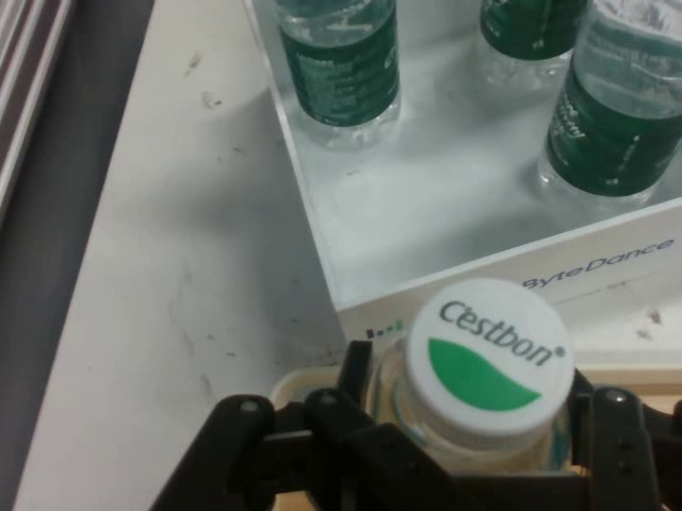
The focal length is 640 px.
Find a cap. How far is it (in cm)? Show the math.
Location: (488, 357)
Edges: (490, 279), (490, 449)
Size in pixels = 449 - 279 = 170 px
Physical size ≈ 3.9 cm
Depth = focal length · physical size / size in pixels = 640 · 3.9 / 170 = 14.7 cm
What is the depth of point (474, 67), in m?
0.410
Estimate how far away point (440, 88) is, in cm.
40.7
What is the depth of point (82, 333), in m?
0.370
